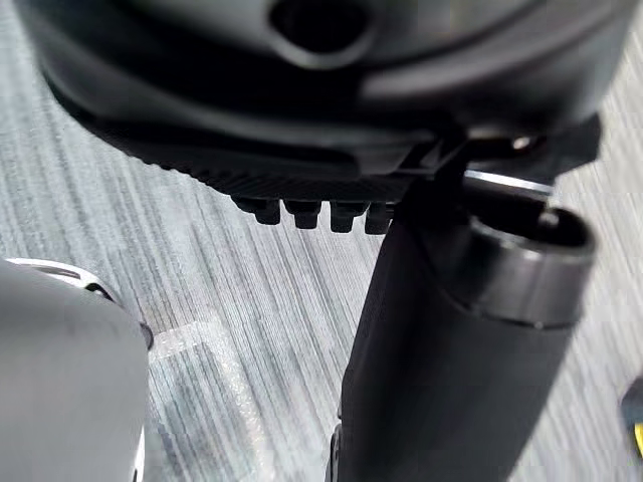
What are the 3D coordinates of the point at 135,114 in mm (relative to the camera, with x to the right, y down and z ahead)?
(-45, -32, 67)

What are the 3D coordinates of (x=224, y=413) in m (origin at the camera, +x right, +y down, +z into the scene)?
(-0.200, 0.284, 0.542)

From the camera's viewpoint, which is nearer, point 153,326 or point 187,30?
point 187,30

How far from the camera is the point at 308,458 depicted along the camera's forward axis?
596 millimetres

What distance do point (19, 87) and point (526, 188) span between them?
0.739m

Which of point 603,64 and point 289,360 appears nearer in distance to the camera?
point 603,64

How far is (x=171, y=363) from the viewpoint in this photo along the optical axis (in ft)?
1.697

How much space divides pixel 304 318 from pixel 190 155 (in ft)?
1.889

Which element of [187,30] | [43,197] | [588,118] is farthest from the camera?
[43,197]

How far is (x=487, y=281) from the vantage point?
44mm

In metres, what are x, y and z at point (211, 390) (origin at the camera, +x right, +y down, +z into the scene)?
(-0.222, 0.240, 0.538)

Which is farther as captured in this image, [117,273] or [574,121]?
[117,273]

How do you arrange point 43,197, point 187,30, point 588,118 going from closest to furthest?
point 187,30 < point 588,118 < point 43,197

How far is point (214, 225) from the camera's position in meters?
0.568

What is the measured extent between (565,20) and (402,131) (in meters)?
0.055

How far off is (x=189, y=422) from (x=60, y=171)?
47.1 cm

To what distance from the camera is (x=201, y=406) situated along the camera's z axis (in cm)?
52.9

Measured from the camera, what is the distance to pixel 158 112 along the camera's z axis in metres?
0.066

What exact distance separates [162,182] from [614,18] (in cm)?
61.0

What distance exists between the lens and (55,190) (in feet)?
1.578

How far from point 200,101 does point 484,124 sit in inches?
2.19

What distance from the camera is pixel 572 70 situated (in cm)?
6.6

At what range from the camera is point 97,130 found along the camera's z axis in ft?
0.240
